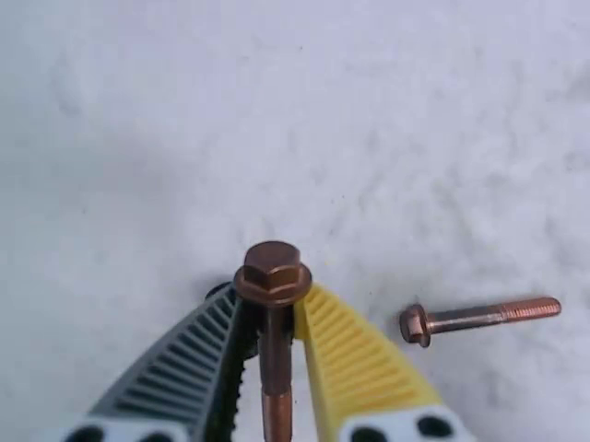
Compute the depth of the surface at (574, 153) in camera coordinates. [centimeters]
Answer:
~17.4 centimeters
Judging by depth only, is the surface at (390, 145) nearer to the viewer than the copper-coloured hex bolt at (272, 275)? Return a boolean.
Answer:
false
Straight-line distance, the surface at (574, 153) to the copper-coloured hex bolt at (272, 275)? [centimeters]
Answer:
~14.5 centimeters
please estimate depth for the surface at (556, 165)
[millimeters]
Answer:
~176 millimeters
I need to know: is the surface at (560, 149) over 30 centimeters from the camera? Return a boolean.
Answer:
false
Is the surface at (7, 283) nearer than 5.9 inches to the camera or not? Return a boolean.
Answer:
false
